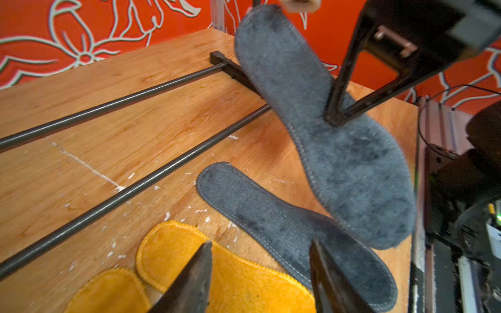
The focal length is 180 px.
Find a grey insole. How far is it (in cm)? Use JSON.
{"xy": [284, 226], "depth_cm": 21.8}
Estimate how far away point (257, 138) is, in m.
0.318
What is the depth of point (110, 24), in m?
0.437
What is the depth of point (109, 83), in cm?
38.0
